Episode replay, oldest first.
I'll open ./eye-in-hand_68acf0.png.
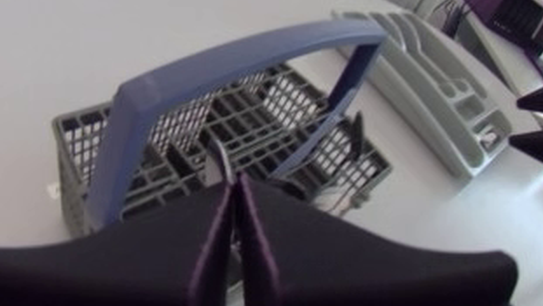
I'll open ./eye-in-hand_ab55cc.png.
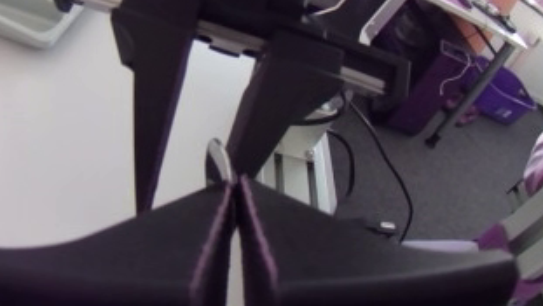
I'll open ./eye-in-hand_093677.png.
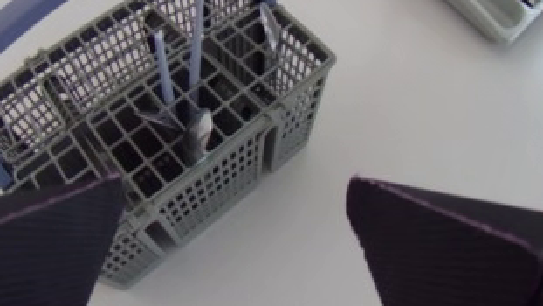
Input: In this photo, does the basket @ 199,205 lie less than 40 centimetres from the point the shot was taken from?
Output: yes
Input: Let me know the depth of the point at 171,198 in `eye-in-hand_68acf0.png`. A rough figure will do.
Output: 22 centimetres
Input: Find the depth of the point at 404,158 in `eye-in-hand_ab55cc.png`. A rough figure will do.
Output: 181 centimetres
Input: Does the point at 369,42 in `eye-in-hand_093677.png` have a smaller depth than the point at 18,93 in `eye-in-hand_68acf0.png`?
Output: no
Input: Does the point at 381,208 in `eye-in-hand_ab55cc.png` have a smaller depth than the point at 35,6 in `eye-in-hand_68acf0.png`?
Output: no
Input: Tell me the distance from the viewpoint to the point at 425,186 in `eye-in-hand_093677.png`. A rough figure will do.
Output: 35 centimetres
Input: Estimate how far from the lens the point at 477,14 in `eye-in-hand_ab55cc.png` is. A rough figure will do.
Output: 146 centimetres
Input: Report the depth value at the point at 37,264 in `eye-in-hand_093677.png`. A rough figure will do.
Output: 6 centimetres
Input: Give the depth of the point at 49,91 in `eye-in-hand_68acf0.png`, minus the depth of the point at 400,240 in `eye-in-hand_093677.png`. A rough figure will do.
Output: 29 centimetres
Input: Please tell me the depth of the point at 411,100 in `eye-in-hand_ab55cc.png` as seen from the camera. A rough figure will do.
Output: 172 centimetres
